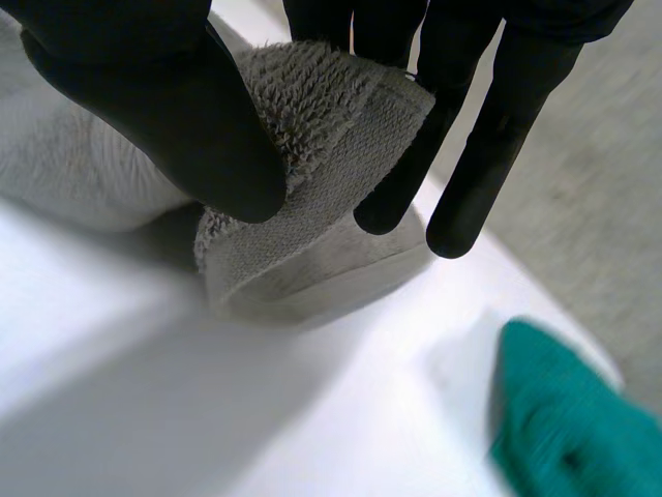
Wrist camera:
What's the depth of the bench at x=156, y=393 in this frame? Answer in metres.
~0.169 metres

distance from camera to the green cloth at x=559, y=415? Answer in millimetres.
~238 millimetres

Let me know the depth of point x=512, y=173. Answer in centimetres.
~58.7 centimetres

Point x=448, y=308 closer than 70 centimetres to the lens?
yes

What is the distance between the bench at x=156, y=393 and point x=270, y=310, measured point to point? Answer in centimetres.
~8.3 centimetres

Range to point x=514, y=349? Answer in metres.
~0.346 metres

